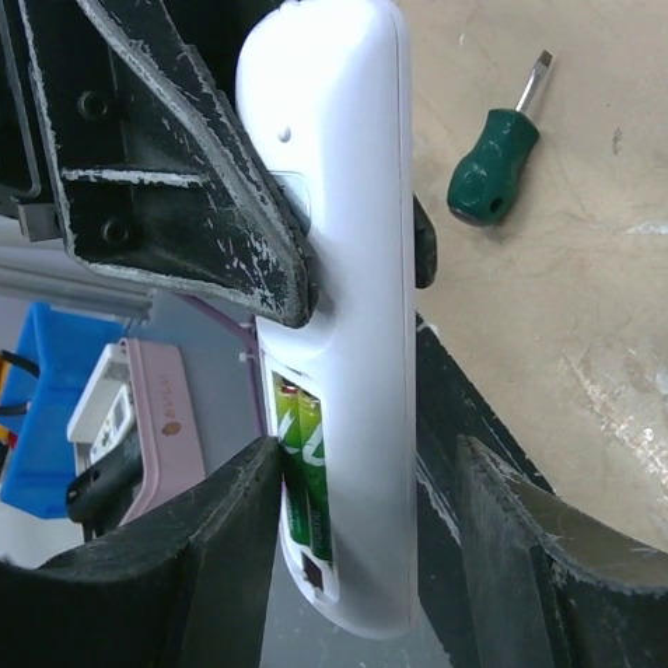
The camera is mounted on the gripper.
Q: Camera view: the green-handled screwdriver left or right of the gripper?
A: right
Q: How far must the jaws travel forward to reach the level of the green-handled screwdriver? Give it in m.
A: 0.19
